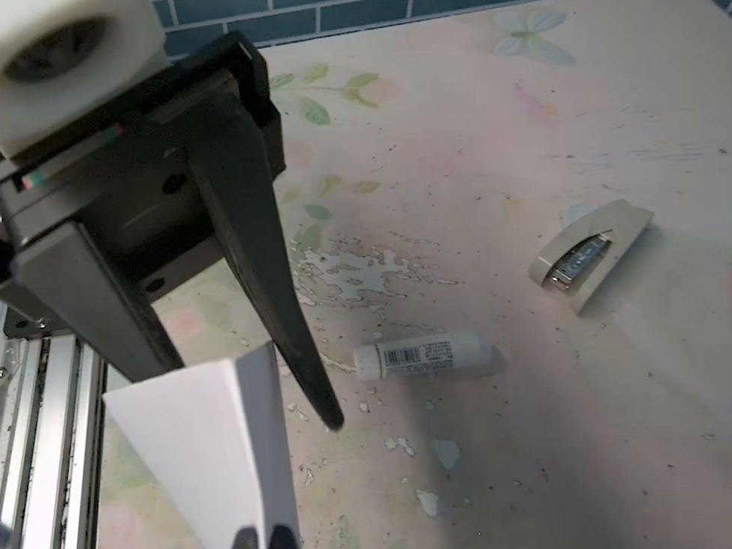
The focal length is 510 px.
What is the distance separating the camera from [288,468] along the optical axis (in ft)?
0.337

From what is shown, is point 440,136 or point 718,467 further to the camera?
point 440,136

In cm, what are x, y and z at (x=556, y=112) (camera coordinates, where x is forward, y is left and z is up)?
(58.2, -18.9, 15.8)

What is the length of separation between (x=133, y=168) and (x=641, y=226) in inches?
17.17

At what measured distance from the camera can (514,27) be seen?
660mm

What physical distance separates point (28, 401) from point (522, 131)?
1.710ft

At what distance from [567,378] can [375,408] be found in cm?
14.4

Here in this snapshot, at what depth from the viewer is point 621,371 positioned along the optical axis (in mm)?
429

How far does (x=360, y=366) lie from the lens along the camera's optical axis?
1.289ft

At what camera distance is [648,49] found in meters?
0.645

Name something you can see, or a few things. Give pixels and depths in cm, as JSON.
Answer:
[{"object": "white stapler", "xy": [590, 251], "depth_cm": 45.4}, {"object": "glue stick", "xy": [423, 355], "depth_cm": 39.4}]

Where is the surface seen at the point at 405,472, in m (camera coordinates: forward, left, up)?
(0.371, -0.023, -0.129)

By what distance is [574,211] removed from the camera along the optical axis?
510 millimetres

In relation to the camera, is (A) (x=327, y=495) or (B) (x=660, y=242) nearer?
(A) (x=327, y=495)

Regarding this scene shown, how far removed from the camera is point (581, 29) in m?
0.661

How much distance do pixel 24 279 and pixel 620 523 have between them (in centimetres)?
38.2

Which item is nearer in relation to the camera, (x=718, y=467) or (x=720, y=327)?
(x=718, y=467)

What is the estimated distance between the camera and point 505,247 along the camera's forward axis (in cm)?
48.2
